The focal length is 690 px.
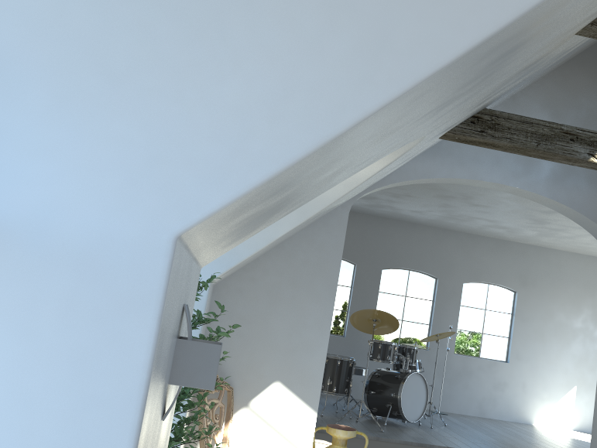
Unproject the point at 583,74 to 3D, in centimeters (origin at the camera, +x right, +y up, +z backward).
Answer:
(265, 139, -626)

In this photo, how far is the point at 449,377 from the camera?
11.0 metres

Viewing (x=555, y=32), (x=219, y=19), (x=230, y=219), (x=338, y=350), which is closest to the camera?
(x=219, y=19)

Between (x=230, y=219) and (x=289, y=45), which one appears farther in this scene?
(x=230, y=219)

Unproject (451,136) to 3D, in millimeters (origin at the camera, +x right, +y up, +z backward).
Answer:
(1085, 620, -4809)

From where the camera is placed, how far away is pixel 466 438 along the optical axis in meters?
8.41

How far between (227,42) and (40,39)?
35 cm

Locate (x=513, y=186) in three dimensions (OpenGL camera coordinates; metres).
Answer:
(1.93, 0.34, -6.07)

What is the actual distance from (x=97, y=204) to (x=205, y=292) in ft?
10.5

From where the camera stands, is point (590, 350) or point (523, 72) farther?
point (590, 350)

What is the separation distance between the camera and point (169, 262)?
4.47 ft

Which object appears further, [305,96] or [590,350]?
[590,350]

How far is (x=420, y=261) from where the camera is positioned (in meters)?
11.2

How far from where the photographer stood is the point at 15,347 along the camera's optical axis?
1317mm

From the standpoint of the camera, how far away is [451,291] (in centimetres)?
1118

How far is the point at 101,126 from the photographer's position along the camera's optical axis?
136cm

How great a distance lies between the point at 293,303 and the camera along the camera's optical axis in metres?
5.75

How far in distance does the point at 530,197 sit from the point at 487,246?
205 inches

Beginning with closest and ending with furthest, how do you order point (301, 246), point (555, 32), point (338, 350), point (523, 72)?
point (555, 32) → point (523, 72) → point (301, 246) → point (338, 350)

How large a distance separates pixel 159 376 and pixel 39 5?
2.67 feet

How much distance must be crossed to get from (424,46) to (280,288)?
14.8ft

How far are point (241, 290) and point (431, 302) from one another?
20.3ft

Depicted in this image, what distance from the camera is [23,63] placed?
4.40 feet
